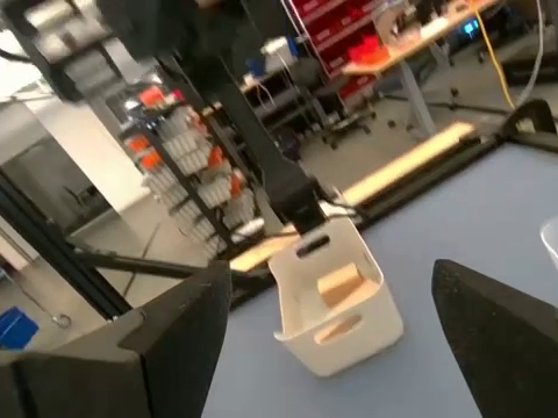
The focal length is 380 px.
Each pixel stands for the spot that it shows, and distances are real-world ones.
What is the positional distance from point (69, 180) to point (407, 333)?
202.95 inches

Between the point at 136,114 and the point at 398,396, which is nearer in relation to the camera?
the point at 398,396

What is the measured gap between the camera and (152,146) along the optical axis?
2.409 meters

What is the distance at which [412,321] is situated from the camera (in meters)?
0.426

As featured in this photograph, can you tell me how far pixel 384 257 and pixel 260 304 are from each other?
0.715ft

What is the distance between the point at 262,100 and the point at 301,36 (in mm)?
702

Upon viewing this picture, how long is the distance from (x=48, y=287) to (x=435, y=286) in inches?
197.55

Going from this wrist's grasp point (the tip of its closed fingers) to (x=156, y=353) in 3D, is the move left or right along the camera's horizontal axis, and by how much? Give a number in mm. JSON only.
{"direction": "left", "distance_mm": 35}

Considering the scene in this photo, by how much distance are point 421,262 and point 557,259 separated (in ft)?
0.648

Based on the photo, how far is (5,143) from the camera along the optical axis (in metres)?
4.439

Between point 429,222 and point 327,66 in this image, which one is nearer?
point 429,222

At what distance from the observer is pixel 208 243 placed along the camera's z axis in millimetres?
2805

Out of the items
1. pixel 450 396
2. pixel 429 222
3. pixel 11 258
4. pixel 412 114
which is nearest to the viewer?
pixel 450 396

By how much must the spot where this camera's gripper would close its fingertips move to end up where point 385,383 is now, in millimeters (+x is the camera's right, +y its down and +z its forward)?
(94, 160, 269)

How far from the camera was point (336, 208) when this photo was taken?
2.245 ft

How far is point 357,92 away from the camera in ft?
12.287

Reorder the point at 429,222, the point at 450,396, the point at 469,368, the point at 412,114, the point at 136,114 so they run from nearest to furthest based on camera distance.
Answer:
the point at 469,368
the point at 450,396
the point at 429,222
the point at 136,114
the point at 412,114

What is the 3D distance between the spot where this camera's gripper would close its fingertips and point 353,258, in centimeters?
45.8

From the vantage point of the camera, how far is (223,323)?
98 millimetres

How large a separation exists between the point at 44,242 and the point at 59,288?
13.683 ft

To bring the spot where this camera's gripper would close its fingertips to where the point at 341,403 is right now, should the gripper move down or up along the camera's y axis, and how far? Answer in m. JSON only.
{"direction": "down", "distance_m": 0.185}

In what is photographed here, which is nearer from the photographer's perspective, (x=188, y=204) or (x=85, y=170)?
(x=188, y=204)

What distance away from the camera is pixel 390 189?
26.44 inches

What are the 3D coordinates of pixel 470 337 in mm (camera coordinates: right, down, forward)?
(44, 30, 85)

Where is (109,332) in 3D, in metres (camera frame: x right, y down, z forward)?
(-0.029, 0.021, 0.065)

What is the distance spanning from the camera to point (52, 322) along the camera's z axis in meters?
3.503

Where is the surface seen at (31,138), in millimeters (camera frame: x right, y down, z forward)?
(-2890, -824, 4494)
